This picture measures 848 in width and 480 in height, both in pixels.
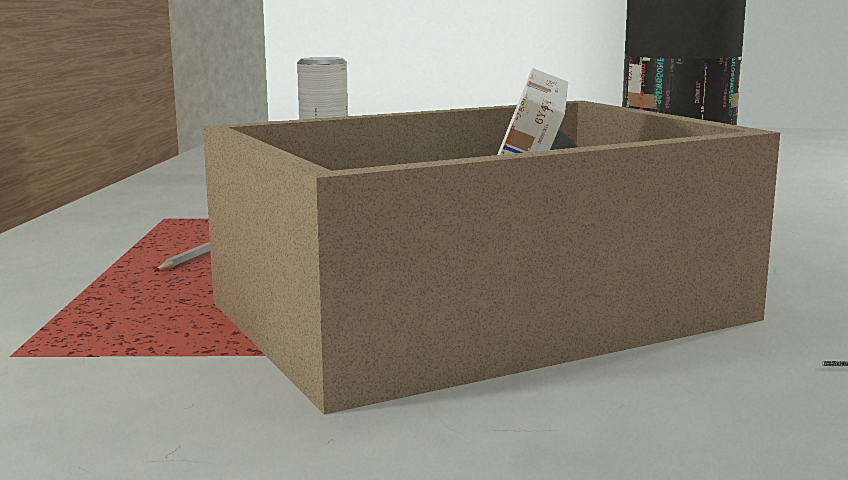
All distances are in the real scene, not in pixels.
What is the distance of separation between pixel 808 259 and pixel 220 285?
44.9cm

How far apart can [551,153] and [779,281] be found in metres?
0.273

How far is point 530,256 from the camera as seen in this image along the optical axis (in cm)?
52.0

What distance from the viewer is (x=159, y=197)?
3.243ft

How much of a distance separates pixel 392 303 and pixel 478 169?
81 mm

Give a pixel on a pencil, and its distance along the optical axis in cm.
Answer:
(185,258), 74.0 cm

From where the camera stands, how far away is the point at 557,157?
514 mm

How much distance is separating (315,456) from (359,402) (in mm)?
55

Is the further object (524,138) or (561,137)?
(561,137)

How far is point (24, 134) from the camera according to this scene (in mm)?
1136

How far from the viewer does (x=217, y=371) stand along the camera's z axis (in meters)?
0.538

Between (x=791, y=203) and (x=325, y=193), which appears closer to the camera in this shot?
(x=325, y=193)

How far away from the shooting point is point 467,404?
19.46 inches

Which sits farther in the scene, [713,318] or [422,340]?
[713,318]

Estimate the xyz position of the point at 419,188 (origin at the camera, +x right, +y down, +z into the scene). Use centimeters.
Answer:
(-0.2, -2.5, 47.9)

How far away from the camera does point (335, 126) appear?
0.653m

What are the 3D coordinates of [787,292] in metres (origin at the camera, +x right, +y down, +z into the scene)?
(0.253, 0.036, 0.673)

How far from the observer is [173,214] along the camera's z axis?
0.914 metres
